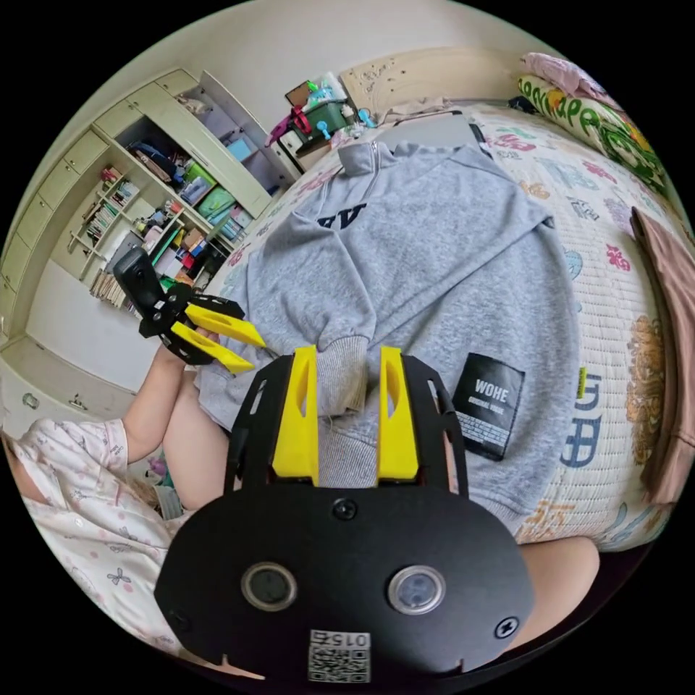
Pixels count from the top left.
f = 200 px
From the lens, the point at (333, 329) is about twenty-one centimetres away.
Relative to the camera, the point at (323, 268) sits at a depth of thirty centimetres.
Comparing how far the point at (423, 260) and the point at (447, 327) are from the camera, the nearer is the point at (447, 327).
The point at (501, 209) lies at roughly twenty centimetres from the camera.
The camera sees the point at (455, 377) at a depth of sixteen centimetres.
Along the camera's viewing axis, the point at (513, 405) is thirteen centimetres out.
